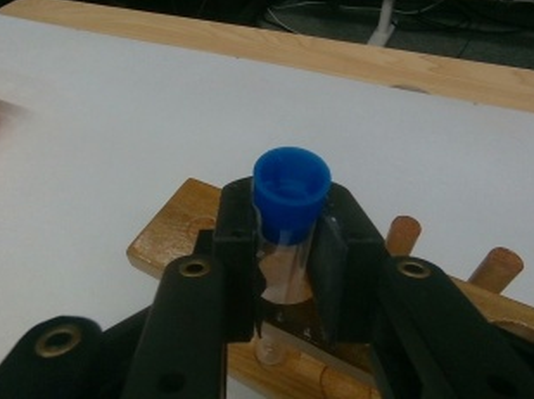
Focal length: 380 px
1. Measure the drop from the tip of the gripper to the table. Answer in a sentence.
The drop is 0.089 m.
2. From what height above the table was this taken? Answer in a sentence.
The camera is at 0.180 m.
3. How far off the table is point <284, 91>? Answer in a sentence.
It's 0.000 m up.
